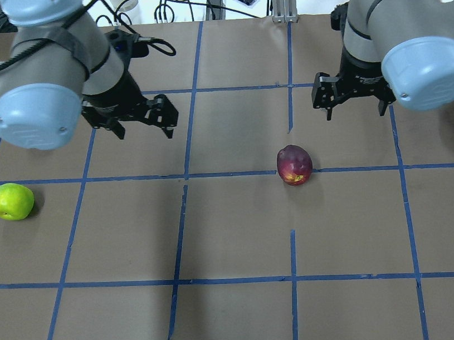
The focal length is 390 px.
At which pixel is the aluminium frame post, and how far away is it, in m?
(284, 8), 1.026 m
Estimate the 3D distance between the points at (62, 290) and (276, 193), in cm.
48.5
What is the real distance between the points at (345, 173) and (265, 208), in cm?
19.4
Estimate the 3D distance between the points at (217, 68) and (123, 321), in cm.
63.9
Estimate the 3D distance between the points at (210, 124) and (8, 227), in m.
0.503
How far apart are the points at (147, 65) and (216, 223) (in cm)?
49.4
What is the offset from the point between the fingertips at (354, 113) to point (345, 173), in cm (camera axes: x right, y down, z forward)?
1.4, 10.4, 19.0
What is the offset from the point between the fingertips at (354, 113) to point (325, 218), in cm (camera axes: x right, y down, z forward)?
-3.5, 20.0, 15.1
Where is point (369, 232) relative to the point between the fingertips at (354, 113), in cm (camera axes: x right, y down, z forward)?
5.7, 22.8, 13.7
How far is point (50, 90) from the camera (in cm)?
40.0
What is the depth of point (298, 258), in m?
0.801
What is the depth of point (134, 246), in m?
0.831
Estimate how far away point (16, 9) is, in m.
0.409
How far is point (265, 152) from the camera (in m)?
0.907
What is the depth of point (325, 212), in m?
0.838
